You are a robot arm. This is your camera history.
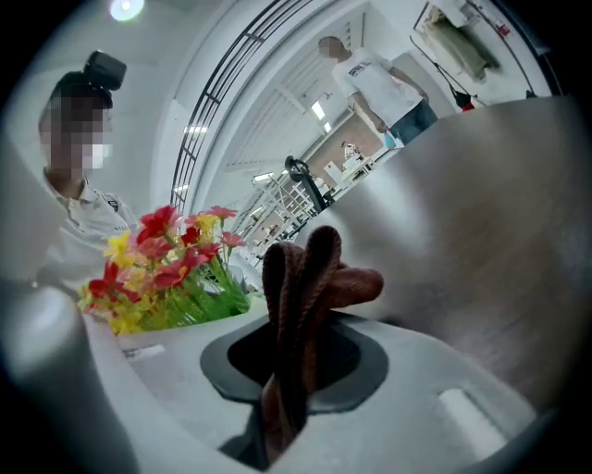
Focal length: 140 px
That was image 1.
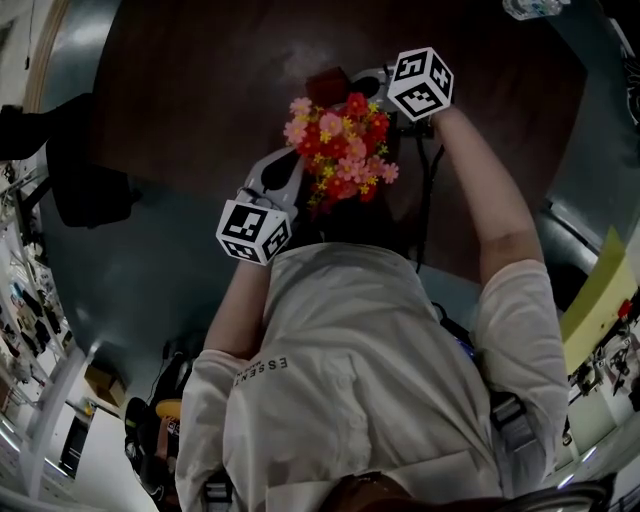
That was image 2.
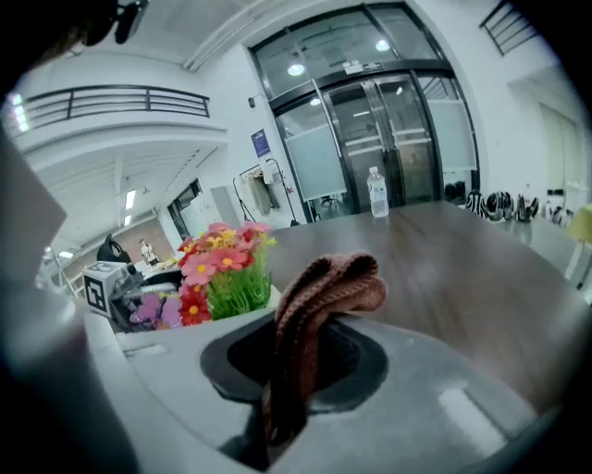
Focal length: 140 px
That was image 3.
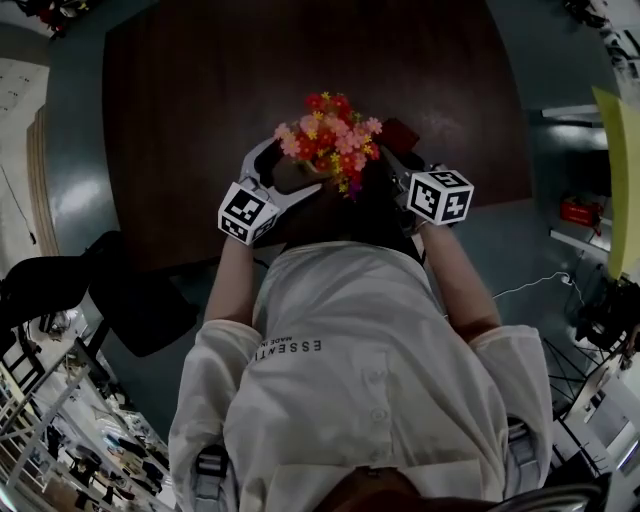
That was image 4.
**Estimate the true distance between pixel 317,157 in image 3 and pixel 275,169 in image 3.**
772 millimetres.

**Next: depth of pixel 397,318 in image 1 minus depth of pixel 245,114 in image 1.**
-1497 millimetres.

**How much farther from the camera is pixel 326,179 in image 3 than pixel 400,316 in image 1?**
2256 millimetres.

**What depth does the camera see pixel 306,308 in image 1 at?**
80 millimetres.

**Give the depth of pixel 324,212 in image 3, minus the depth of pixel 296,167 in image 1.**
1816 millimetres.

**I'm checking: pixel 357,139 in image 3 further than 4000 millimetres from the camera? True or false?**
False.

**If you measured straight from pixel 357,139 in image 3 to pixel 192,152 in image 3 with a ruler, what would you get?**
3342 millimetres.

